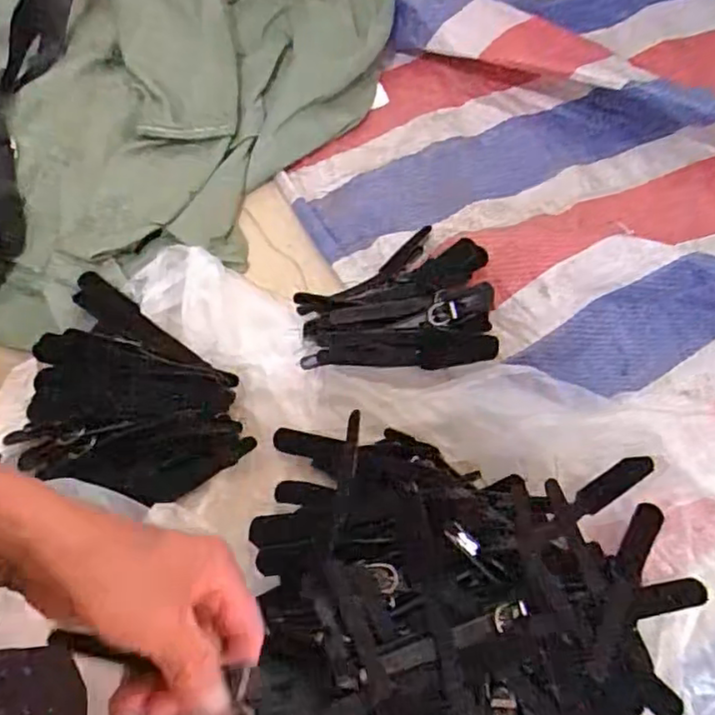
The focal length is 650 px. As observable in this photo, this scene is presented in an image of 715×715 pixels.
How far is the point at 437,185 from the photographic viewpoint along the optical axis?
0.574 metres

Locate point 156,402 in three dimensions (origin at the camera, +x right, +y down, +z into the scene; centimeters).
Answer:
(-14.7, 3.3, 47.8)

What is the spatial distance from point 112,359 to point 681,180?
494mm

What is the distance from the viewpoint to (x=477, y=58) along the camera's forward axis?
0.605 meters

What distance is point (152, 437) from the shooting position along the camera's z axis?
469 mm

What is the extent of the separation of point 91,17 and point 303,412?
1.595 ft

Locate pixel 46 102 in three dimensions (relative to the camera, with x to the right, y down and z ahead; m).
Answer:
(-0.287, -0.236, 0.603)

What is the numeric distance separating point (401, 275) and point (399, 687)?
0.991 ft

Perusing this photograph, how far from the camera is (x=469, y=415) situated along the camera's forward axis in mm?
436

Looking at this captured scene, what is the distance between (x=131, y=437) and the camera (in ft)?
1.530

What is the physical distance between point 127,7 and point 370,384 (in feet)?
1.613

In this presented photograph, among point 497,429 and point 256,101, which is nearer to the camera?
point 497,429

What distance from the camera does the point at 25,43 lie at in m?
0.685

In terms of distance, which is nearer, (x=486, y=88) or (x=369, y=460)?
(x=369, y=460)

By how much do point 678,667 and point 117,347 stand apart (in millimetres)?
430

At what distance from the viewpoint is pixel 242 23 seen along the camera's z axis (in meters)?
0.657

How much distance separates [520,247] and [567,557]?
0.785ft

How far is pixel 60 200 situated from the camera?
58.0 cm

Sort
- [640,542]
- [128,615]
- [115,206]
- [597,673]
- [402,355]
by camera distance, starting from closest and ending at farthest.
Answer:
[128,615], [597,673], [640,542], [402,355], [115,206]

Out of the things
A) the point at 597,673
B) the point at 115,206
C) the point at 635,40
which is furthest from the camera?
the point at 635,40

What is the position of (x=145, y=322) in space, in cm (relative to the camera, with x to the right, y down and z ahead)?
(-16.7, -2.7, 51.5)

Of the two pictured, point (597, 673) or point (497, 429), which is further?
point (497, 429)

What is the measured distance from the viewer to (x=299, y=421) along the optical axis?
1.555ft
